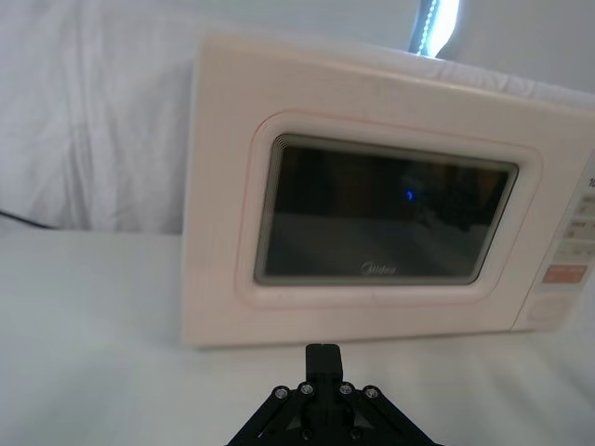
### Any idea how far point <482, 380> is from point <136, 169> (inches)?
It's about 20.2in.

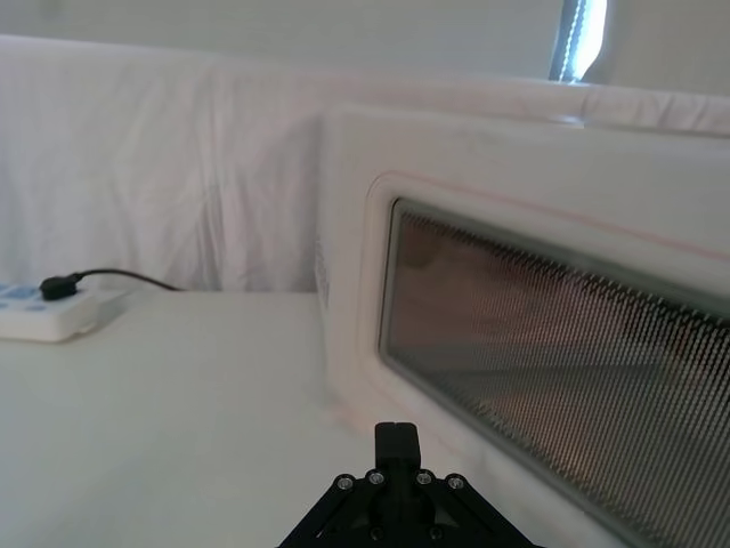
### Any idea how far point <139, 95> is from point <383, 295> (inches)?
It's about 18.1in.

